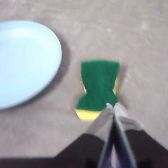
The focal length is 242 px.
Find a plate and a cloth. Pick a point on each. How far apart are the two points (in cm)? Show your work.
Plate: pixel (5, 63), depth ≈ 45.6 cm
Cloth: pixel (98, 83), depth ≈ 39.3 cm
Gap across the image ≈ 18.1 cm
Depth gap = 45.6 − 39.3 = 6.3 cm
Distance = √(gap across the image² + depth gap²) = √(18.1² + 6.3²) = 19.2 cm
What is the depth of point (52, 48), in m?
0.462
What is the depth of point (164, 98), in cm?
40.8
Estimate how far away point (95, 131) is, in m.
0.097
